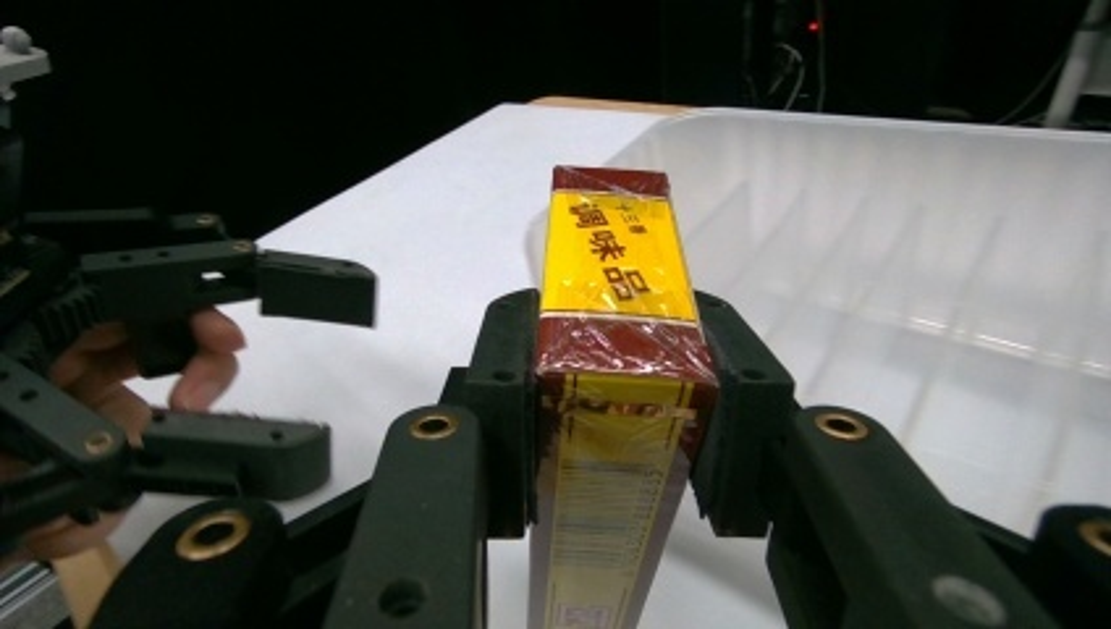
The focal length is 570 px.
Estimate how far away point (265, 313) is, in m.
0.201
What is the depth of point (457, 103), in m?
1.276
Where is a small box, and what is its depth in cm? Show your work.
Location: (622, 355)
Opposite edges: (540, 396), (713, 400)
Size in pixels = sqrt((713 - 540)**2 + (400 - 396)**2) = 173 px
Physical size ~ 2.4 cm
Distance from the camera = focal length * physical size / size in pixels = 570 * 2.4 / 173 = 7.9 cm
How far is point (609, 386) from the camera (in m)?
0.075
